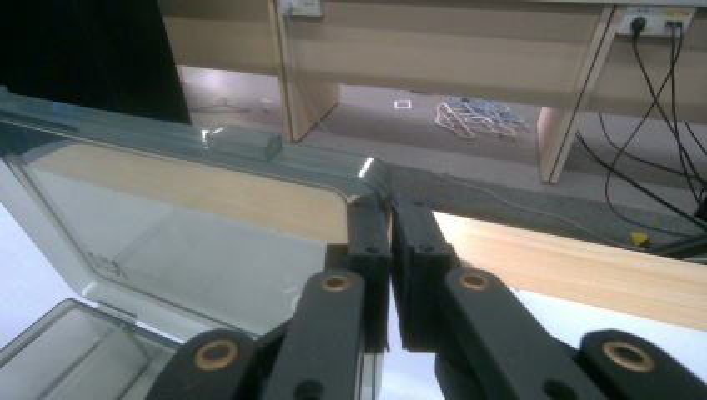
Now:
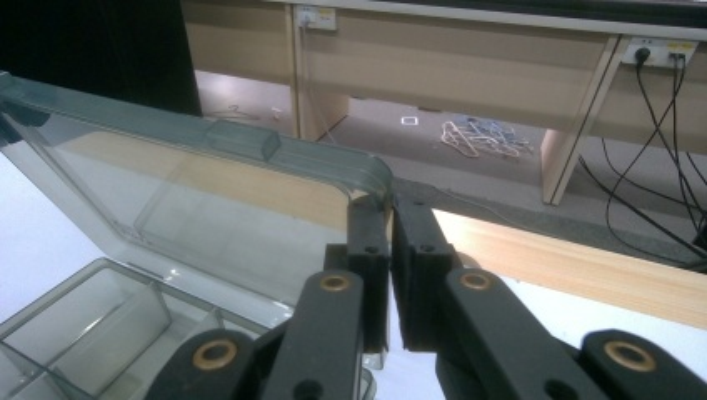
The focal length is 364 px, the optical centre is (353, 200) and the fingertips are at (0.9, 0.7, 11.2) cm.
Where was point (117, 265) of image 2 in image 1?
[85, 307]
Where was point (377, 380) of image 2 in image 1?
out of view
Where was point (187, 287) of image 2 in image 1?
[163, 327]
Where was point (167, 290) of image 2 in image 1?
[139, 332]
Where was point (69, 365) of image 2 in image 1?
out of view
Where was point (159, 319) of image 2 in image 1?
[136, 359]
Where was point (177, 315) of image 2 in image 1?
[154, 354]
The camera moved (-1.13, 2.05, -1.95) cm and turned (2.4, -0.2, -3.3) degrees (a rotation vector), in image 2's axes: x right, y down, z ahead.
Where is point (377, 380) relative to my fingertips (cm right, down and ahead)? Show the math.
Same point in image 1: out of view, so can't triangulate
Estimated depth ≈ 21.8 cm
Right of the camera = (x - centre x) × depth / focal length = (377 - 353) × 21.8 / 364 = 1.4 cm
Down from the camera = (y - centre y) × depth / focal length = (380 - 200) × 21.8 / 364 = 10.8 cm
From the fingertips = (right, down, depth) - fingertips = (1.4, 10.8, 21.8) - (0.9, 0.7, 11.2) = (0.5, 10.1, 10.6) cm
Between the fingers? no
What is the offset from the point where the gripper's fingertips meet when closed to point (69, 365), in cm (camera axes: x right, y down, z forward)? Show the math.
Same point in image 1: out of view, so can't triangulate
Estimated depth ≈ 18.6 cm
Right of the camera ≈ -14.7 cm
Down from the camera ≈ 8.6 cm
From the fingertips = (right, down, depth) - fingertips = (-14.7, 8.6, 18.6) - (0.9, 0.7, 11.2) = (-15.6, 7.9, 7.4) cm
Between the fingers? no
